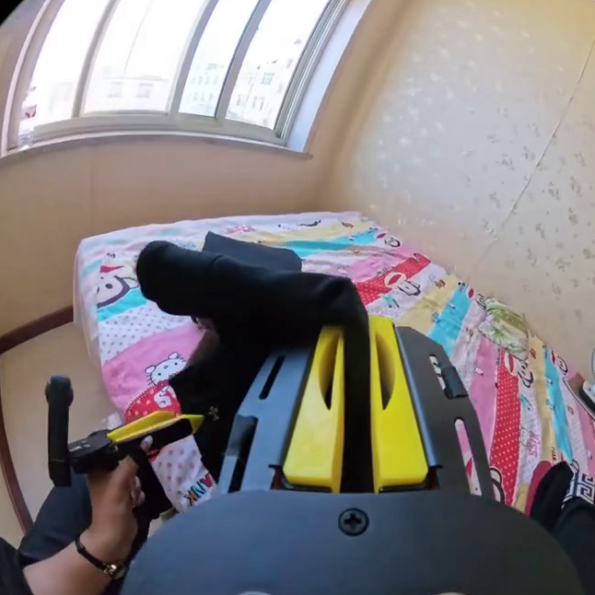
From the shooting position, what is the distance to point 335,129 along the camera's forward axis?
196.6 centimetres

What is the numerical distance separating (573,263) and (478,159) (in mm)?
949

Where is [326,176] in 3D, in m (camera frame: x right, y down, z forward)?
(0.221, -1.089, 2.215)

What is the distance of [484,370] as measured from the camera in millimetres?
881

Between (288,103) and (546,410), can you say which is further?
(288,103)

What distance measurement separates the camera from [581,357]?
104.0cm

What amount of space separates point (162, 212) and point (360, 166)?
151.7 cm

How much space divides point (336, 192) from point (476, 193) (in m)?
1.171

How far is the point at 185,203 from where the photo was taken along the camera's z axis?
1596 mm

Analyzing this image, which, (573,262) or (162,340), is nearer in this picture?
(162,340)

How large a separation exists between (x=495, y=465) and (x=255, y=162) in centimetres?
209.2

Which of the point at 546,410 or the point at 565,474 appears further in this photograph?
the point at 546,410

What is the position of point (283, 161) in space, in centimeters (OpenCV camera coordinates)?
(-14.4, -102.8, 187.2)

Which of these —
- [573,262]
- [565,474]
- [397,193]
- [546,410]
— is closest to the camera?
[565,474]

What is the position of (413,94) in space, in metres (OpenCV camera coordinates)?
(0.768, -1.584, 1.522)

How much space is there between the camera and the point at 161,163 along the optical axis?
1.358 meters

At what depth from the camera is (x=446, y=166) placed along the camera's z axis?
150.7cm

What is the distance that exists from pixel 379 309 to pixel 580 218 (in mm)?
1515

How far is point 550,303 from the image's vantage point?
1185mm

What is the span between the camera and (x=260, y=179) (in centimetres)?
184.1

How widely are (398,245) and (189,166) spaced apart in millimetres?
1474

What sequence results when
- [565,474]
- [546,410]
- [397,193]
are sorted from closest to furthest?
1. [565,474]
2. [546,410]
3. [397,193]

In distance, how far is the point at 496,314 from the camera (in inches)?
48.80
